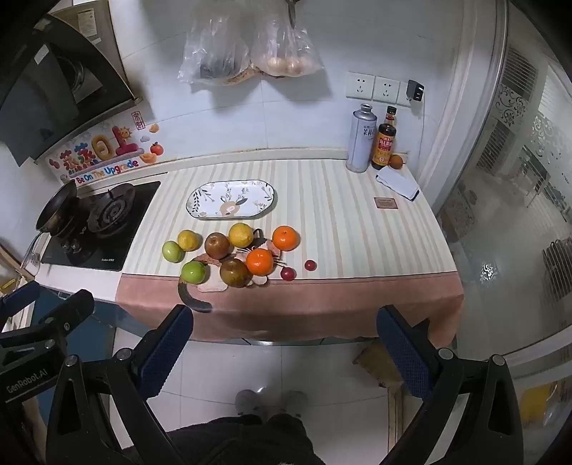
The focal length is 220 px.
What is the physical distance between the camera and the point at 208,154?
771 millimetres

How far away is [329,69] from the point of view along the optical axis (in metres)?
0.50

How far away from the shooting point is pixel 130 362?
6.3 cm

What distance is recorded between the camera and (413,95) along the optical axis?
0.49m

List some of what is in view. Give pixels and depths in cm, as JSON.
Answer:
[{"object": "metal can", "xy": [361, 140], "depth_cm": 62.2}, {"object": "folded cloth", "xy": [397, 184], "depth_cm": 67.5}, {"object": "sauce bottle", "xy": [384, 143], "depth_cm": 64.4}, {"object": "empty oval floral plate", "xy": [231, 199], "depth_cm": 67.0}]

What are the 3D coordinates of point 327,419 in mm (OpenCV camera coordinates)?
(225, 931, 875)

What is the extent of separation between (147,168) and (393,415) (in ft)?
5.70

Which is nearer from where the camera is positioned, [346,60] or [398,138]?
[346,60]

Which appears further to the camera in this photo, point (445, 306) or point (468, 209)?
point (468, 209)

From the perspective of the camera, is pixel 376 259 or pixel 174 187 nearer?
pixel 376 259

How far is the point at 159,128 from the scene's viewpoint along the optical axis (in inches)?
25.32

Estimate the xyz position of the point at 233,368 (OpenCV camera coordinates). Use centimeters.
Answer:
(-28.4, 69.8, 106.7)

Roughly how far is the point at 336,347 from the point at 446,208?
2.968 ft

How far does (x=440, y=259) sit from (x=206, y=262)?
25.64 inches

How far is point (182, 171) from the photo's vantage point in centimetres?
79.2

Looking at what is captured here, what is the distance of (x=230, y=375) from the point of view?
1.04 metres

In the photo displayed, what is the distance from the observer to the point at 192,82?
0.51 meters

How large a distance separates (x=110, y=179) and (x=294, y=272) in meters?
0.98
